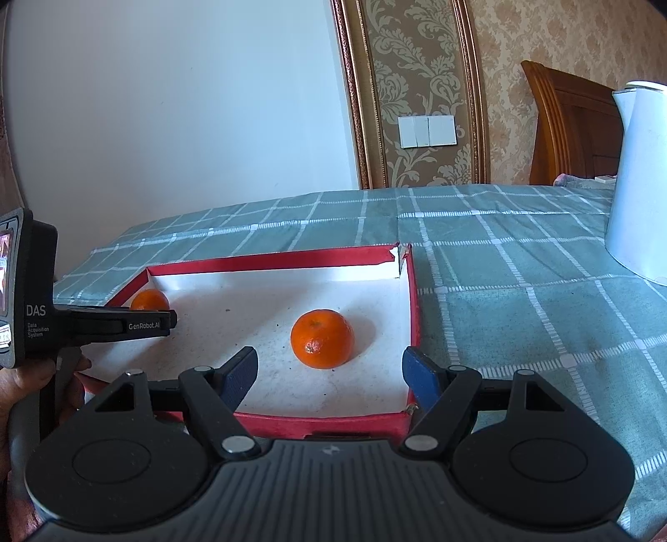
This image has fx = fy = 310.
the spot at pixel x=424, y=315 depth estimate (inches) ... 10.1
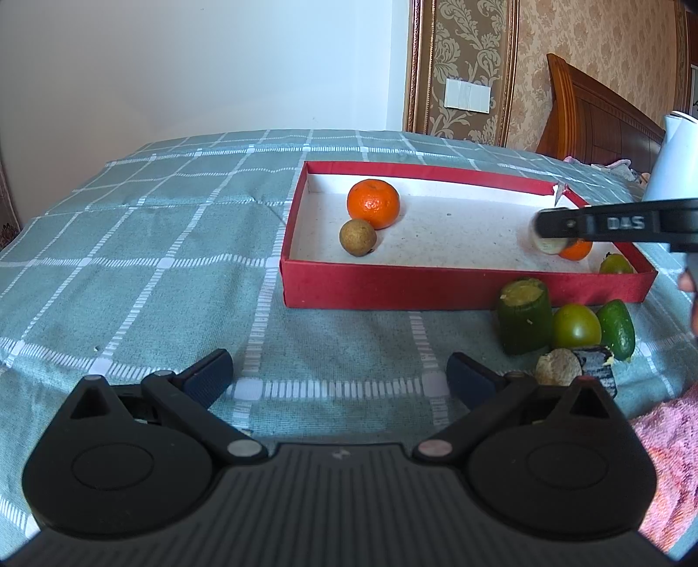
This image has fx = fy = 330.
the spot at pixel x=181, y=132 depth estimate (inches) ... 28.9
